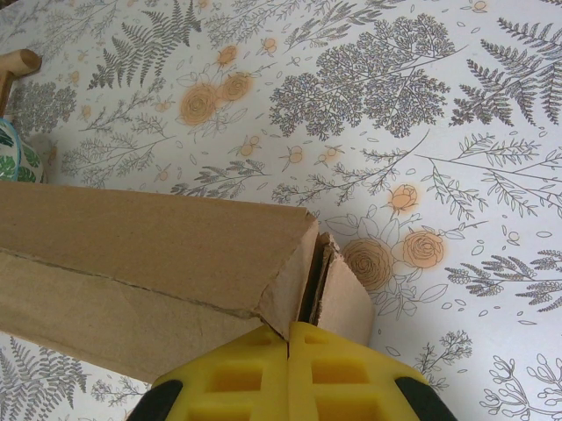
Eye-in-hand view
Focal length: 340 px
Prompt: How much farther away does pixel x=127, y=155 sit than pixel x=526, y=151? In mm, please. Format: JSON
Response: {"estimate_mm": 125}

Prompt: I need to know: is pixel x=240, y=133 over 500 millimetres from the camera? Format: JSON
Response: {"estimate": false}

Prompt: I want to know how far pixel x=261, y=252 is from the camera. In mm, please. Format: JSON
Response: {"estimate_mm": 90}

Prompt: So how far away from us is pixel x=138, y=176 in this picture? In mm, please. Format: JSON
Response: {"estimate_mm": 343}

